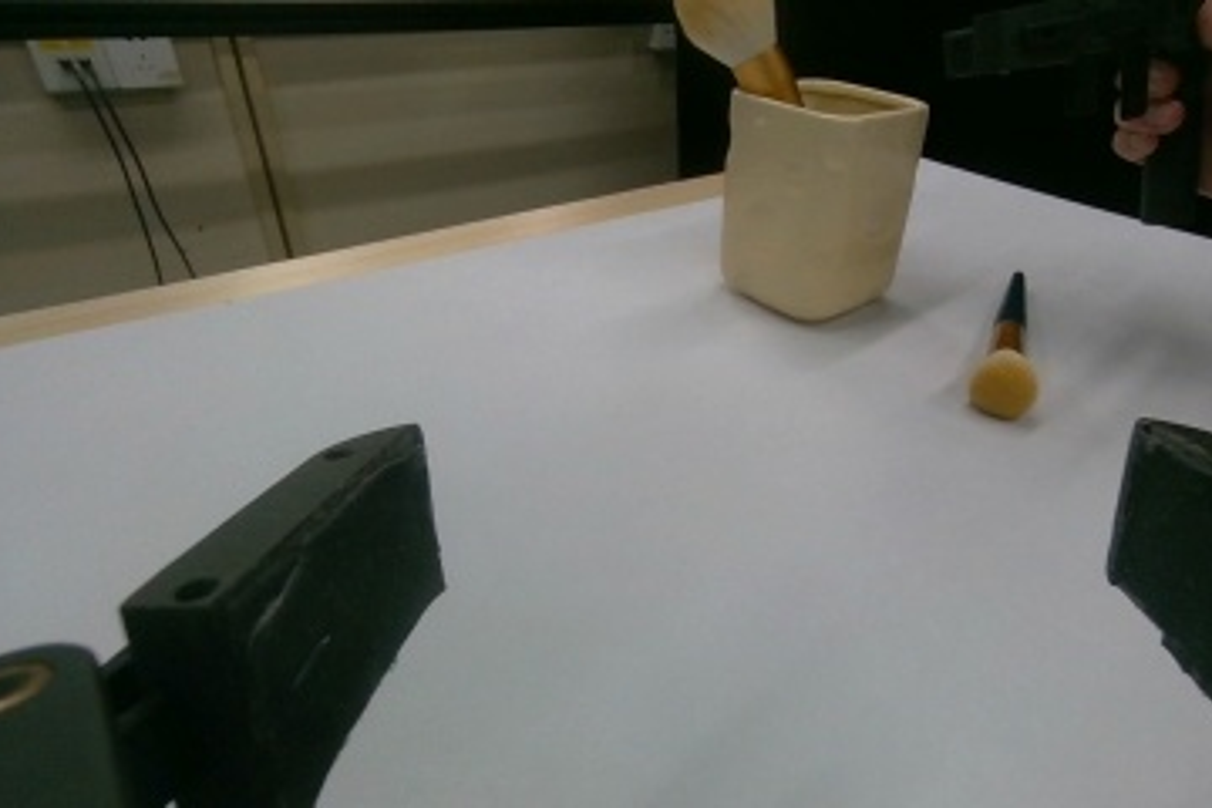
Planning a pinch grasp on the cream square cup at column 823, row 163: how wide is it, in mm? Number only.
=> 98
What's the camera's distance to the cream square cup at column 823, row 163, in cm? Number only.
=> 34.3
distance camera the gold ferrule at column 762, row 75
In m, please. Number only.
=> 0.354
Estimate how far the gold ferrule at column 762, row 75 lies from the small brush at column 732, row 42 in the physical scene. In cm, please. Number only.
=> 2.2
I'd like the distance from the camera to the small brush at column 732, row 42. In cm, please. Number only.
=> 34.1
